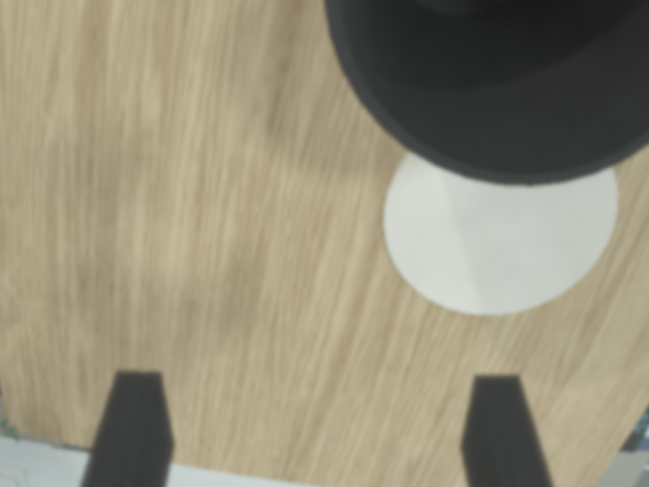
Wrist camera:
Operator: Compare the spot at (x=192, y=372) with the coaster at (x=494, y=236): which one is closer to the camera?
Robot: The coaster at (x=494, y=236)
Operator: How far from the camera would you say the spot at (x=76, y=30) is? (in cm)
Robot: 22.8 cm
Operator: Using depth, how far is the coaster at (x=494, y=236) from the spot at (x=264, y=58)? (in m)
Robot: 0.112 m
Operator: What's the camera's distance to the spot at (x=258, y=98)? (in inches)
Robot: 9.5 in
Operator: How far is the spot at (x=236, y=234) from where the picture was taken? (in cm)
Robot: 27.2 cm
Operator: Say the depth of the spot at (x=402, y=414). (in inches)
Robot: 12.8 in
